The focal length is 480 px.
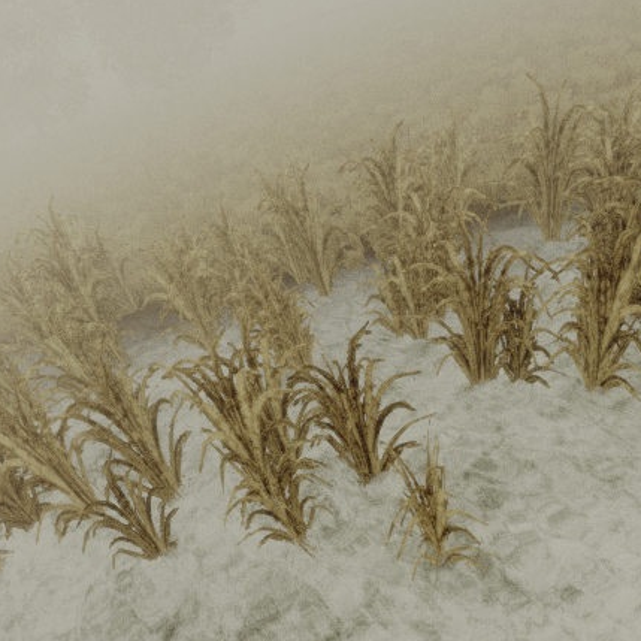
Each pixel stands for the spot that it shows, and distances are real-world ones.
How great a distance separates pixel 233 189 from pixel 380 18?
1012 inches

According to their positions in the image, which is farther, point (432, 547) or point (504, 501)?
point (504, 501)

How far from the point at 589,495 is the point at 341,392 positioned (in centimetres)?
213

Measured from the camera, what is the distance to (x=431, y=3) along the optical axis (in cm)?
2673

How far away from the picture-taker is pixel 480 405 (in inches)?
191

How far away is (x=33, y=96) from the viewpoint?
74.2ft

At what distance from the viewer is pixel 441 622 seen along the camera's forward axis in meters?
3.59

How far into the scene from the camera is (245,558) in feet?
13.7

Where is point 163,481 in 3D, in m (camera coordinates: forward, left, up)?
(4.35, 1.44, -1.45)

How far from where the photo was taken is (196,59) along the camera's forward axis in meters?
28.7

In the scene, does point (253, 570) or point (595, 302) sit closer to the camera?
point (595, 302)

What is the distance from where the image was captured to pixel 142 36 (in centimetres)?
2464

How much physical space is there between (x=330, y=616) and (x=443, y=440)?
1.76m

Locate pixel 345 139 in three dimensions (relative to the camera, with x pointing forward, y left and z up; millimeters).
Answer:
(9973, -504, 3872)

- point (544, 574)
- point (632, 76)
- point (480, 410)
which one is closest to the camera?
point (544, 574)

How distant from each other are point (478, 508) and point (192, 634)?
245cm

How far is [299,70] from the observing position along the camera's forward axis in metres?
21.3

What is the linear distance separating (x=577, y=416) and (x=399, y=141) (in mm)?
7094

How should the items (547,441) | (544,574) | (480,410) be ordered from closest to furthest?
(544,574), (547,441), (480,410)

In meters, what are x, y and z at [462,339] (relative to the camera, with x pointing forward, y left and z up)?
(4.29, -1.19, -0.14)

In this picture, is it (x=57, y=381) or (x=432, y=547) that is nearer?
(x=432, y=547)

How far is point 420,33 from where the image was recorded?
65.9 feet
